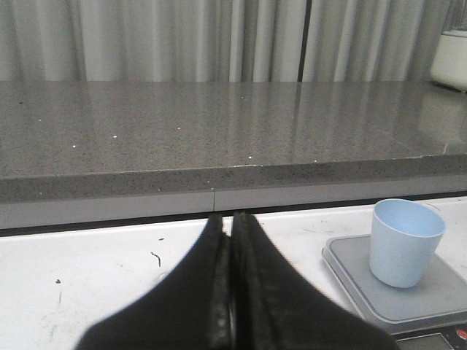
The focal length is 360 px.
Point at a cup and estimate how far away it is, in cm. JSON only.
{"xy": [416, 222], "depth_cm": 42.7}
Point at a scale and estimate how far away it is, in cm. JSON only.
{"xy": [424, 315], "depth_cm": 38.9}
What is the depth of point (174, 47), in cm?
111.8
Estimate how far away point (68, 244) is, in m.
0.529
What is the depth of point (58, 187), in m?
0.529
